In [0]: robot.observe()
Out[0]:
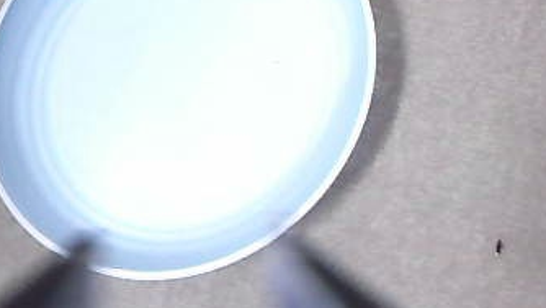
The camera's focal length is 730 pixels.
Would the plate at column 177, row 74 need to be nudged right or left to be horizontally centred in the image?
right
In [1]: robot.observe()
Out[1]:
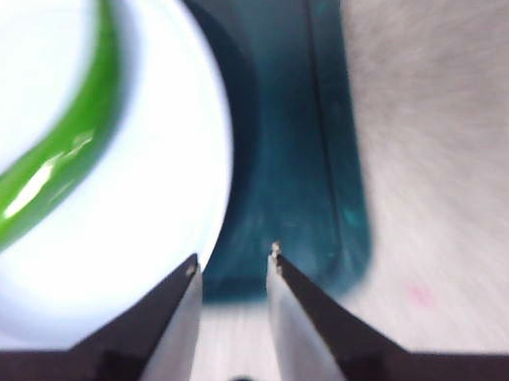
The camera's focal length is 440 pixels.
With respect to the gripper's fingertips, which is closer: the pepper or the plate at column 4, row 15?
pepper
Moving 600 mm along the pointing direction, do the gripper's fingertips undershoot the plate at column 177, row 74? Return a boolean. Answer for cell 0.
false
